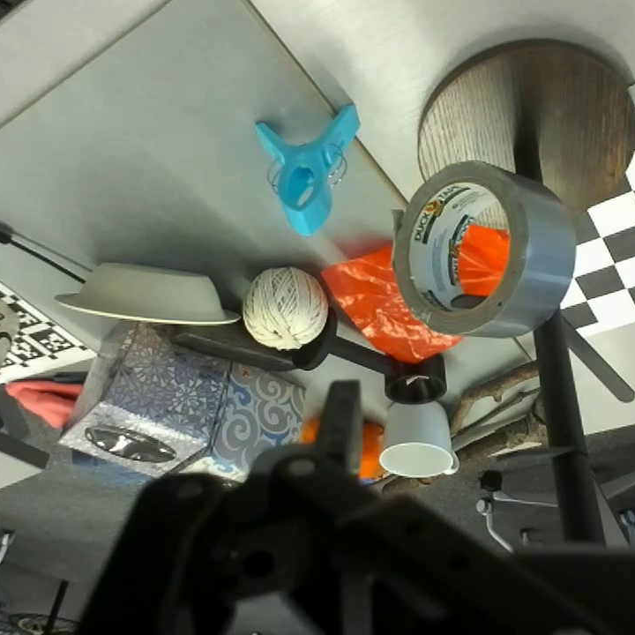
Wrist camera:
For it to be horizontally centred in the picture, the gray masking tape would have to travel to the left.
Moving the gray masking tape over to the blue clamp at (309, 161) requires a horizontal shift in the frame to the left.
